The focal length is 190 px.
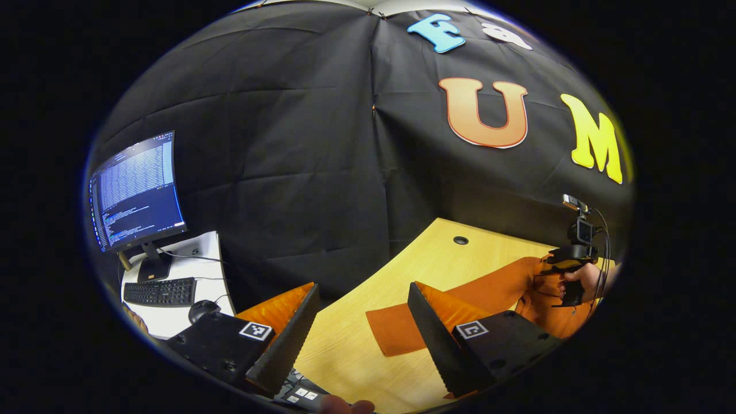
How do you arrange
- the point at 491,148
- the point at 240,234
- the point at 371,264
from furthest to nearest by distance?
1. the point at 371,264
2. the point at 240,234
3. the point at 491,148

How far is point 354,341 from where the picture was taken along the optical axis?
25.1 centimetres

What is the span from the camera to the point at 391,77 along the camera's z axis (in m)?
0.558

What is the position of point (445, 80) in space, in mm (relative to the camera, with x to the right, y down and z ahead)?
(292, -540, 456)

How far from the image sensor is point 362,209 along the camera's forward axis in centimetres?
74.1

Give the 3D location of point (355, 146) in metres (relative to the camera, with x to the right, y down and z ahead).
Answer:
(-0.038, -0.281, 0.663)

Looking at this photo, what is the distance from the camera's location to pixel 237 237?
0.589m

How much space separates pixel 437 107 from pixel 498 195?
1.337 feet

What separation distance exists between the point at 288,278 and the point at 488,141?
97.2cm

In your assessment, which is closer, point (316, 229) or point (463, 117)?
point (463, 117)

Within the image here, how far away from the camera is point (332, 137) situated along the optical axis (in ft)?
2.036

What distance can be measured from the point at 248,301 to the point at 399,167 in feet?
3.285

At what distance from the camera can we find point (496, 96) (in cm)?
37.2

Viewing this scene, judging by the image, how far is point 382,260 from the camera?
83.9 centimetres

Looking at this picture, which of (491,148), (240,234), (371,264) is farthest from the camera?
(371,264)

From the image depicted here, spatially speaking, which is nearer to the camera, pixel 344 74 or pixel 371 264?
pixel 344 74

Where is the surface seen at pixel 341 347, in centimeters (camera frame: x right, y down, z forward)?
(-4.2, 26.9, 23.6)

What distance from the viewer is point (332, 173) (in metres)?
0.662

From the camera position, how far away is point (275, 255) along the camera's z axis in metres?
0.664

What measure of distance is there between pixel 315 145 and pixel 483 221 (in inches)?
27.54

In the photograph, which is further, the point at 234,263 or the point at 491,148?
the point at 234,263

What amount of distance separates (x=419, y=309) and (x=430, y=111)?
0.681 meters

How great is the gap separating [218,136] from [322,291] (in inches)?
34.33
